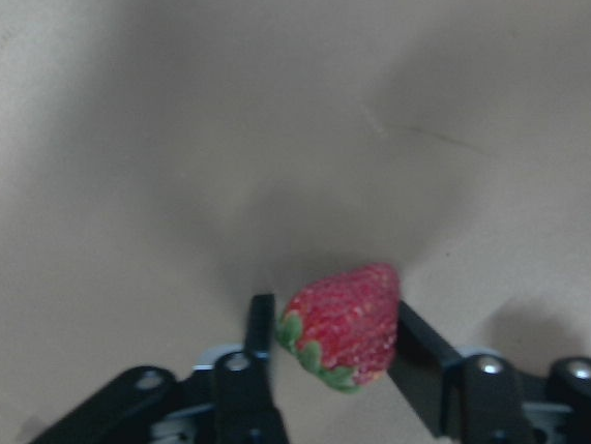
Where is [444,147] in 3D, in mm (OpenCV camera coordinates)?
(39, -19, 125)

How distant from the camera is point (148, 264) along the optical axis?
147 millimetres

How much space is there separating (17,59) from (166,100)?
0.041 metres

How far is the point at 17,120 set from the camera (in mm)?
134

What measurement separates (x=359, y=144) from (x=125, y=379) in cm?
7.9

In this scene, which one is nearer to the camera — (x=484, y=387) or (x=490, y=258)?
(x=484, y=387)

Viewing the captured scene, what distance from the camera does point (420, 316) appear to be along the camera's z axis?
144 mm

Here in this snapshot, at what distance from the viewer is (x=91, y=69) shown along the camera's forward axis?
0.126 metres

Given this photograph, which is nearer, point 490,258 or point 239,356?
point 239,356

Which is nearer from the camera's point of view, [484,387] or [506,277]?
[484,387]

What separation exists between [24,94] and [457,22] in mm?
114

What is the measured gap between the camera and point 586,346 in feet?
0.470

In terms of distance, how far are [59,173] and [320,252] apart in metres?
0.078

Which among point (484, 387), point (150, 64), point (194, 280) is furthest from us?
point (194, 280)

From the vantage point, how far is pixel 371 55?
0.387 feet

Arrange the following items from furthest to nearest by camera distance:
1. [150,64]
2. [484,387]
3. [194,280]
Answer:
[194,280] → [150,64] → [484,387]

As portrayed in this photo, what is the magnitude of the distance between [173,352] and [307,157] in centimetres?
8.0

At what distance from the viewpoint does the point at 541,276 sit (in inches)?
5.36

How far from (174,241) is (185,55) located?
0.053m

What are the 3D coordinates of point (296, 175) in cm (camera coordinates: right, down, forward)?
(0.0, -1.3, 13.2)

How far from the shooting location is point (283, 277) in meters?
0.144

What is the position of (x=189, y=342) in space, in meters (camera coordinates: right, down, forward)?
(-0.034, 0.039, 0.157)

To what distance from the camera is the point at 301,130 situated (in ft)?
0.416
